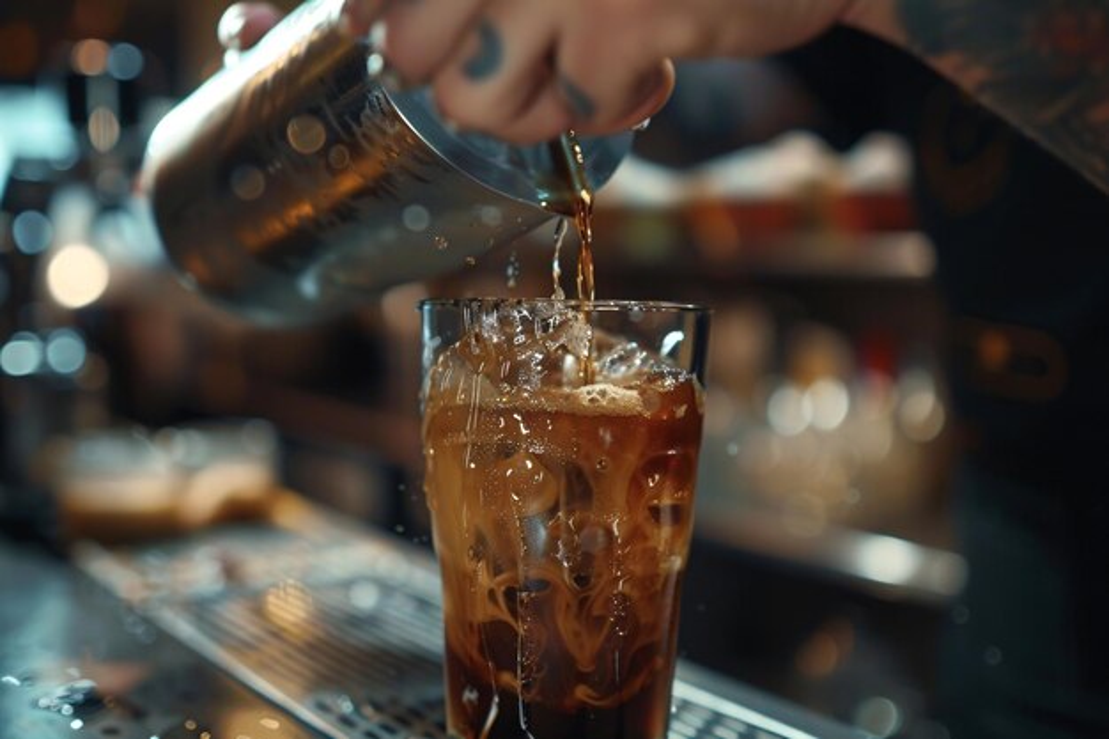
Q1. Can you see whether point (x=367, y=233) or the glass rim seen at (x=574, y=305) is farther from the camera?
(A) point (x=367, y=233)
(B) the glass rim seen at (x=574, y=305)
A1. (A)

Q2. How far is point (x=504, y=156) located from the glass rim seen at (x=574, y=305)?
(A) 2.4 in
(B) 0.6 in
(C) 1.2 in
A2. (A)

Q3. What's the spatial distance between point (x=674, y=369) and point (x=367, y=233)?
(A) 4.8 in
(B) 2.9 in
A3. (A)

Q4. Estimate depth: point (x=674, y=369).
(A) 34.8 in
(B) 21.4 in
A4. (B)

